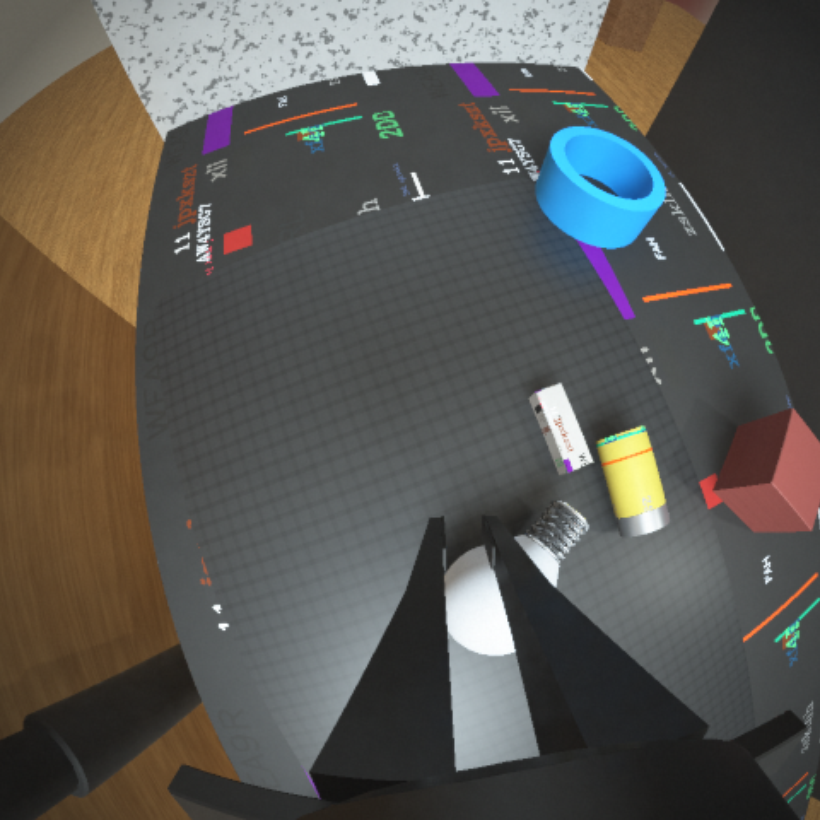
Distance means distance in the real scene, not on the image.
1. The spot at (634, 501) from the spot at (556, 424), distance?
0.065 m
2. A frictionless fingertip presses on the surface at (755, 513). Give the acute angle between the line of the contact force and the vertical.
90 deg
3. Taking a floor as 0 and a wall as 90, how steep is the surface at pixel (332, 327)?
0 deg
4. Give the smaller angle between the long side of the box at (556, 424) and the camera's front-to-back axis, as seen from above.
17 deg
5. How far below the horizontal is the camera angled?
76 deg
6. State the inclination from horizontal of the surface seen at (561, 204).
90 deg
